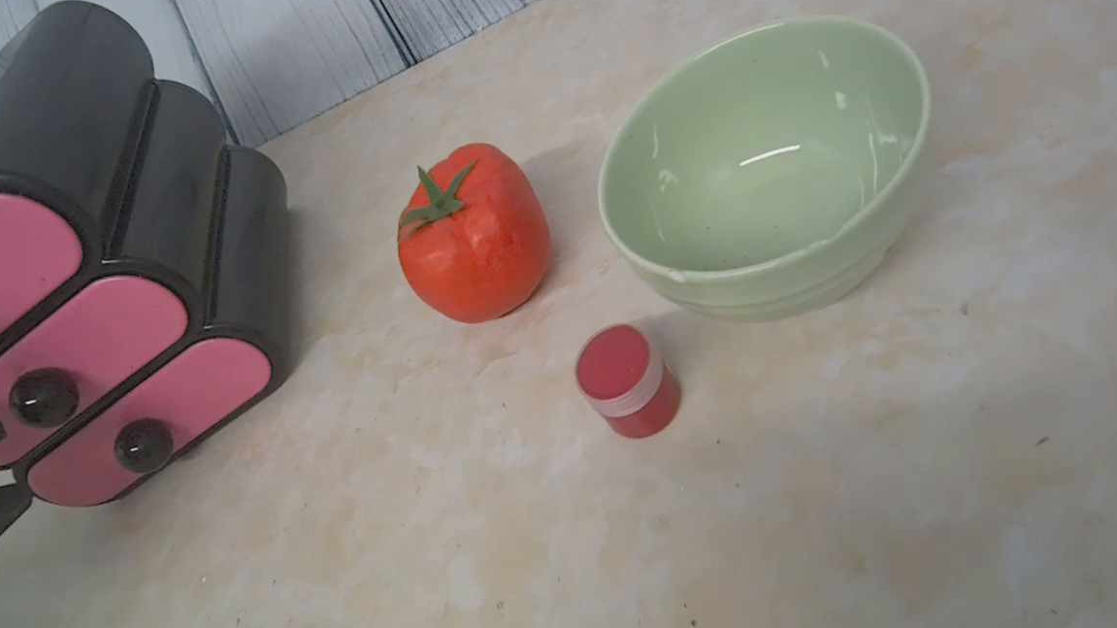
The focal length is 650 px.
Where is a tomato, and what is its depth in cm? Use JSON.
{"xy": [469, 232], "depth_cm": 29.3}
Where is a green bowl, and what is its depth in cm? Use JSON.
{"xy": [760, 168], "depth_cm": 27.6}
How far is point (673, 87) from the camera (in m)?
0.267
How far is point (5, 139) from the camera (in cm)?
30.7
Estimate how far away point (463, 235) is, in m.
0.293
